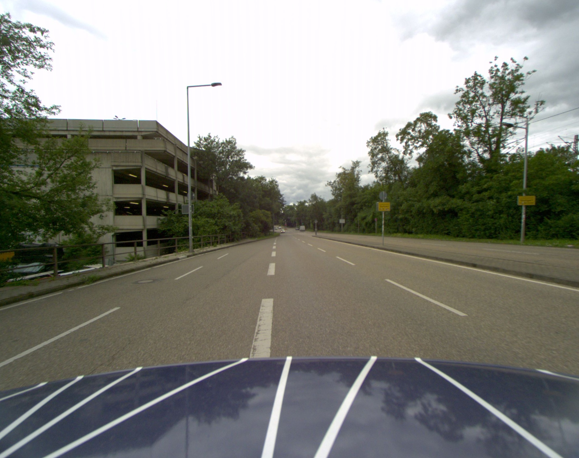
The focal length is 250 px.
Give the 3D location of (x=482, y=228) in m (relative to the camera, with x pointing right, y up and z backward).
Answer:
(15.24, 0.01, -19.75)

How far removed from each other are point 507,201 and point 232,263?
19175mm

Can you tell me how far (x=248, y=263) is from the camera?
12.5m

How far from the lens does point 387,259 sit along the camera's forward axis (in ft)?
38.3

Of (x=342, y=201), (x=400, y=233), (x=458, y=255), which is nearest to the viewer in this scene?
(x=458, y=255)

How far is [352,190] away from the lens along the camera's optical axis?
55.8 m

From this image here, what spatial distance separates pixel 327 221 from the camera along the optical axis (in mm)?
74989

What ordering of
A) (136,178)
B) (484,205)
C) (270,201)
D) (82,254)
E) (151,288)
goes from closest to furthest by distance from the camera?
(151,288)
(484,205)
(82,254)
(136,178)
(270,201)

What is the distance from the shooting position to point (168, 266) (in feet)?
41.4

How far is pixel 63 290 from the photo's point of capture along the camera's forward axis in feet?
23.9

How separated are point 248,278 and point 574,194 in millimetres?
22673

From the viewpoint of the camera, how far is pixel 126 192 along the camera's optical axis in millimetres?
22586

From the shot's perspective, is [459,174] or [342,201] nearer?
[459,174]

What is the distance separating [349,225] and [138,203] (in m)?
42.8

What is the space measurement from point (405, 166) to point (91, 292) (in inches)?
1572

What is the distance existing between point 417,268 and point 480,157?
22.2 meters

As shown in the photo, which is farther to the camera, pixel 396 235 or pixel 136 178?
pixel 396 235

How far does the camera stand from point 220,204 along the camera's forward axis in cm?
2952

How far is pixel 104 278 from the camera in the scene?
8.99 m

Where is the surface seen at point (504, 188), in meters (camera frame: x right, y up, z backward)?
(16.09, 3.00, -18.69)

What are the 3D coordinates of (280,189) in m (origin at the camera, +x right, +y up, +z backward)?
(-2.11, 9.43, -60.59)

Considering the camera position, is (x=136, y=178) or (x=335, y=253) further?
(x=136, y=178)

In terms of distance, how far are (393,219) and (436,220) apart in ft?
29.6
